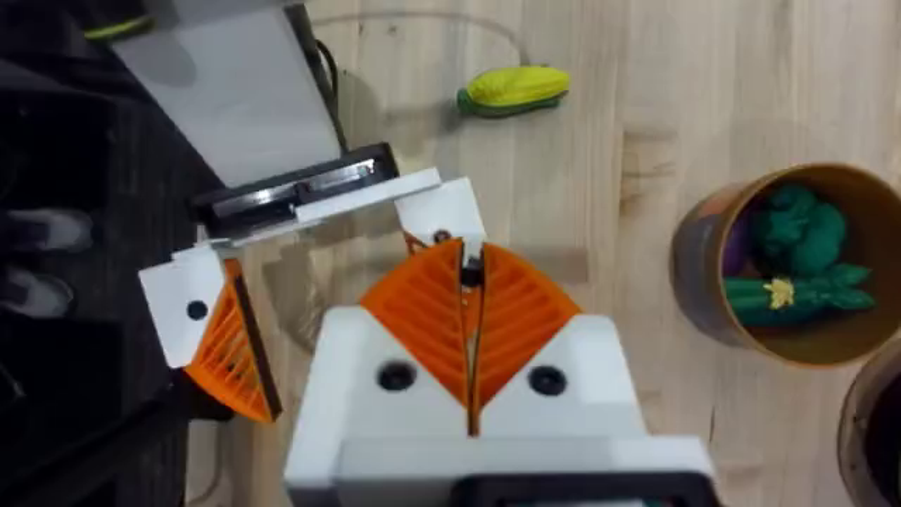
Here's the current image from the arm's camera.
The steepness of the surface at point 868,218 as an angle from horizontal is 74 degrees.
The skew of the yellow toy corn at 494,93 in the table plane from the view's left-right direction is 8 degrees.
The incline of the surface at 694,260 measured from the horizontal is 83 degrees.
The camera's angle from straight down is 1 degree.
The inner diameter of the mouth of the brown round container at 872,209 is 134 mm.
